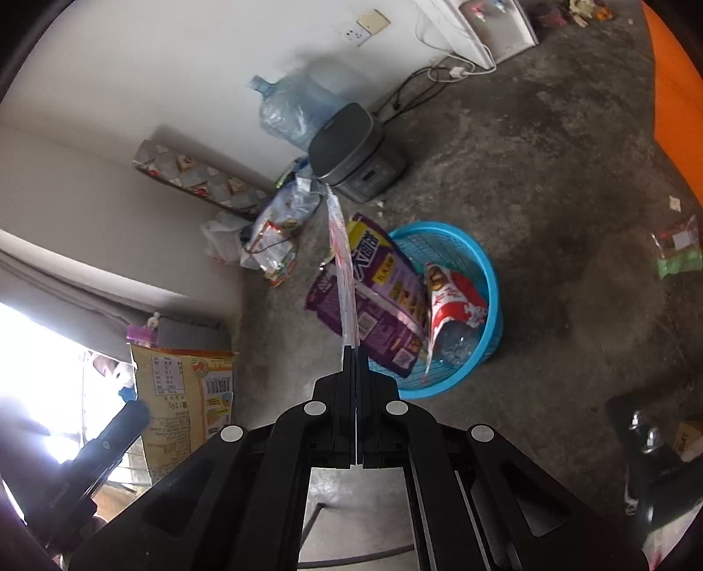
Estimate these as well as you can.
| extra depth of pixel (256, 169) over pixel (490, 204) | 67.6 centimeters |
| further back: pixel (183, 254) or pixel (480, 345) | Pixel (183, 254) |
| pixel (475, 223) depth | 54.9 centimeters |
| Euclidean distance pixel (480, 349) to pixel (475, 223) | 34.9 centimeters |
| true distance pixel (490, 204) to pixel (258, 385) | 102.1 centimeters |
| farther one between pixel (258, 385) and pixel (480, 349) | Pixel (258, 385) |
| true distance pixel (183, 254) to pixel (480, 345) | 134.2 centimeters |
